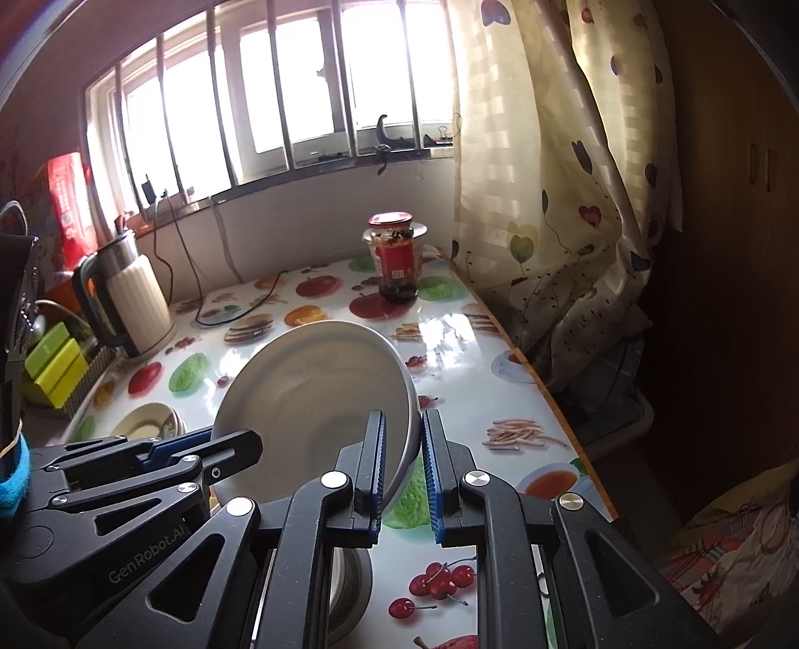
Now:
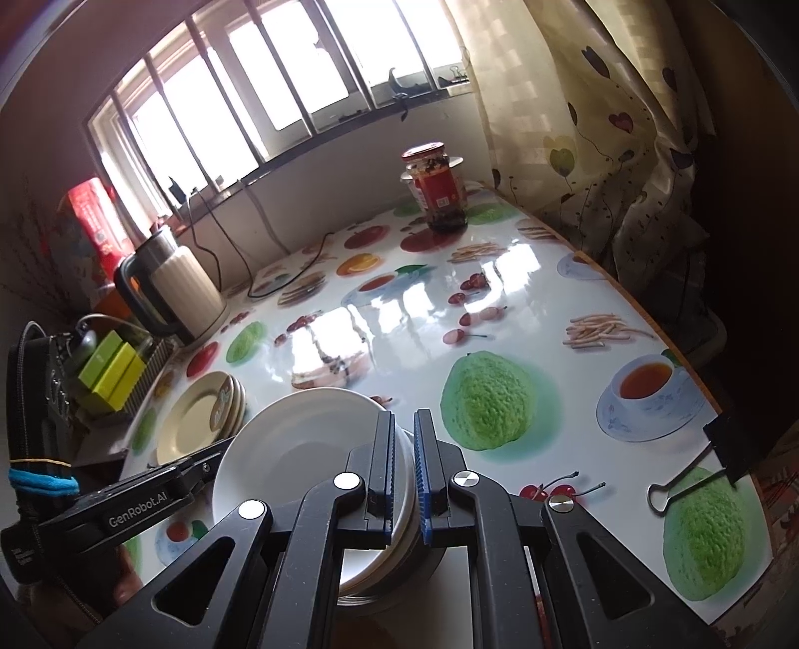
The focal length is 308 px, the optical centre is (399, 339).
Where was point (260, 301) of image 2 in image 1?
[207, 330]
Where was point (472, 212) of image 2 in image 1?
[423, 285]
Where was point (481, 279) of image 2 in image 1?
[418, 364]
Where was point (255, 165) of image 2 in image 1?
[228, 185]
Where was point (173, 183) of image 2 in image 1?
[146, 181]
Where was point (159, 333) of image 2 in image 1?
[106, 343]
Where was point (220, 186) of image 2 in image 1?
[190, 197]
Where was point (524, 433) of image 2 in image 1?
hidden
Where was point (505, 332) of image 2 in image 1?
hidden
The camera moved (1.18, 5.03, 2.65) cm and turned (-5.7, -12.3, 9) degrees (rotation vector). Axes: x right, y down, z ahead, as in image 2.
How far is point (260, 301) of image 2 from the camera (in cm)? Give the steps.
In image 1: (207, 330)
Lens distortion: too large to triangulate
Estimated depth ≈ 54.0 cm
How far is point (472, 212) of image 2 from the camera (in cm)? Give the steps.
In image 1: (423, 285)
Lens distortion: too large to triangulate
Estimated depth ≈ 47.8 cm
